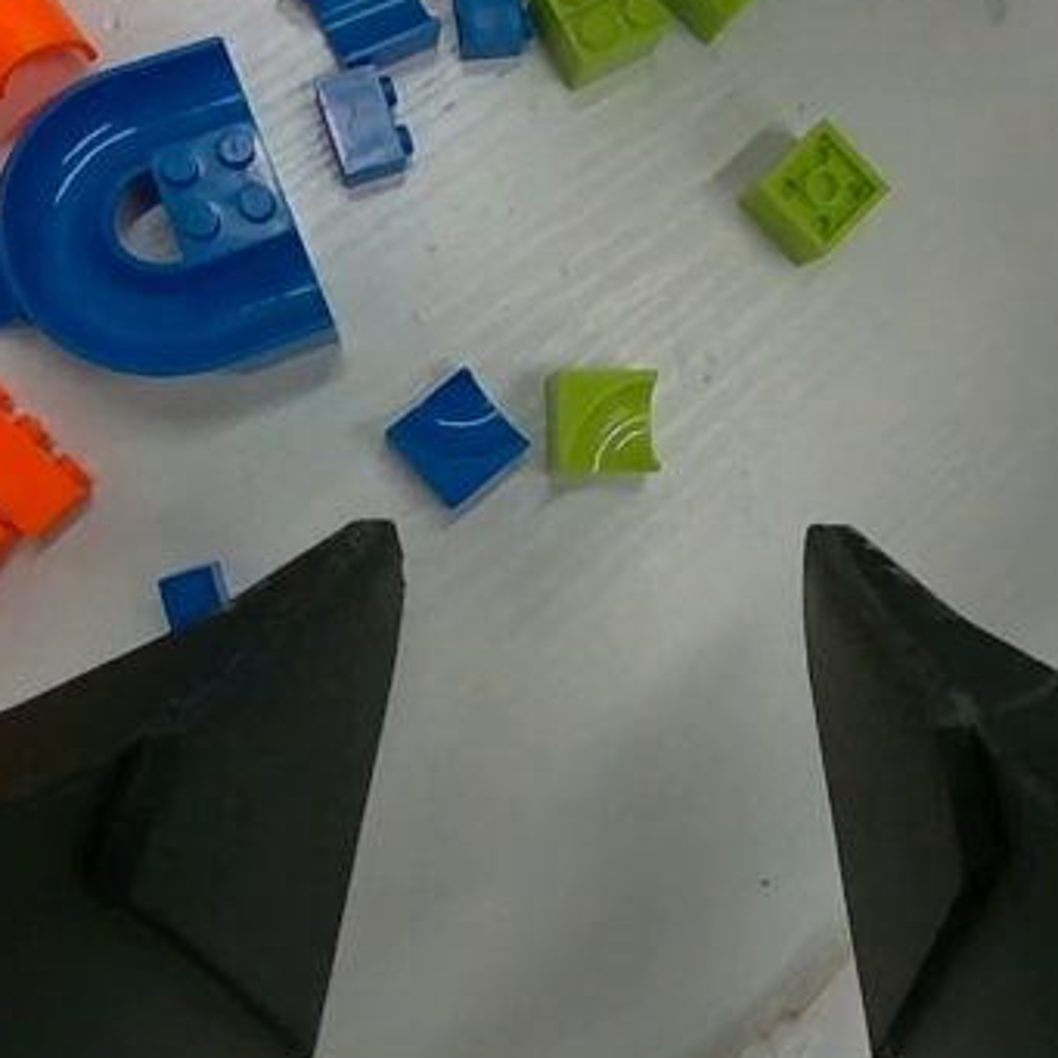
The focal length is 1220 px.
If the arm is centered on the tiny blue brick located at (454, 439) and needs to be centered on the lime green brick located at (820, 190), does it move left or right in the camera view?

right

Which of the tiny blue brick located at (454, 439) or the lime green brick located at (820, 190) would a wiper moving upward from the image's bottom border reach sooner?

the tiny blue brick

Relative to the lime green brick located at (820, 190), is the camera's pointing error a leftward one?

yes

